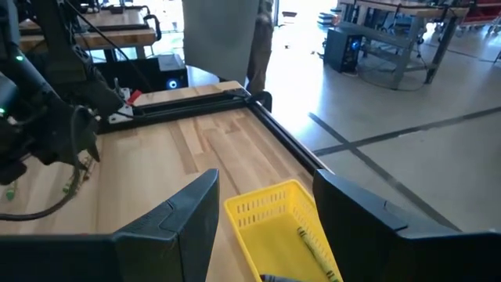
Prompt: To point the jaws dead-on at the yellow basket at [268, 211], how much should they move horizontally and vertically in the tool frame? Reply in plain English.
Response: It's 0.7 inches to the right and 6.6 inches down.

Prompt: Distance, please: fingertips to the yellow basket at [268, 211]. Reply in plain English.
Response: Distance is 10.5 inches.

